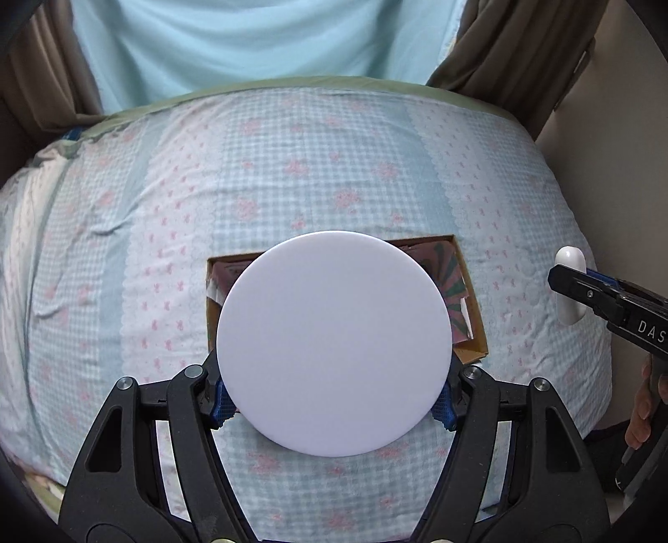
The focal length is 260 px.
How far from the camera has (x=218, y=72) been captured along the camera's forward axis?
0.664 metres

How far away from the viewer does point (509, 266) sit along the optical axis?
1.391 ft

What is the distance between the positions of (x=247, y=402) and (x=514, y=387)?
3.47 inches

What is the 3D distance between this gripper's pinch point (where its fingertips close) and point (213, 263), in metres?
0.203

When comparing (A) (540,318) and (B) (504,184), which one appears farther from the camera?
(B) (504,184)

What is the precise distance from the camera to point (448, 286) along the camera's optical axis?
13.38 inches

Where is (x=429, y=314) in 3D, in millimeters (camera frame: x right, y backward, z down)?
(28, -70, 17)

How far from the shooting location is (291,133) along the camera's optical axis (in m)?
0.482

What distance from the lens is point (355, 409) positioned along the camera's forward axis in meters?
0.061

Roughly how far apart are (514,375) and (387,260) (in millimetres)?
460

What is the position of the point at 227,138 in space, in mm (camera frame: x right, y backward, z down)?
(-223, -466, -246)

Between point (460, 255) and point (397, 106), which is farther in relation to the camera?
point (397, 106)

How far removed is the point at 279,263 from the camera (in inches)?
2.97

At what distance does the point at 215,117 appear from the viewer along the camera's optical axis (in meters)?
0.485

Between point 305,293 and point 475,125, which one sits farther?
point 475,125

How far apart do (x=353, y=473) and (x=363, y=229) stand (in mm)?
381

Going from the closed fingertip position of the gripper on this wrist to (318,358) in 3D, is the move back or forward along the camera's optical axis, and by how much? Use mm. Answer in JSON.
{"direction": "back", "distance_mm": 65}

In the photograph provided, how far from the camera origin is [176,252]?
367 millimetres

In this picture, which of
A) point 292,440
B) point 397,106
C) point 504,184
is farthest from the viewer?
point 397,106

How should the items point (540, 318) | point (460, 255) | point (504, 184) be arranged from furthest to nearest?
point (504, 184)
point (540, 318)
point (460, 255)

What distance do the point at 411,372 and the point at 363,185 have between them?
415 millimetres

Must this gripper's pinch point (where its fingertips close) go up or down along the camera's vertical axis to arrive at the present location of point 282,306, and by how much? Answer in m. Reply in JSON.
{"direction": "up", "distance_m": 0.021}

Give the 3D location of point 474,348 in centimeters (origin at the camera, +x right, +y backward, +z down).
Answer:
(18.1, -28.1, 11.9)

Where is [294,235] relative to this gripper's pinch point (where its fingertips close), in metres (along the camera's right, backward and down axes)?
(-0.061, -0.268, -0.066)

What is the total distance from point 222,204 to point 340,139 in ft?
0.868

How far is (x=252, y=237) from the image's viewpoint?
39.1 cm

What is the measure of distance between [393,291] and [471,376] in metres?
0.042
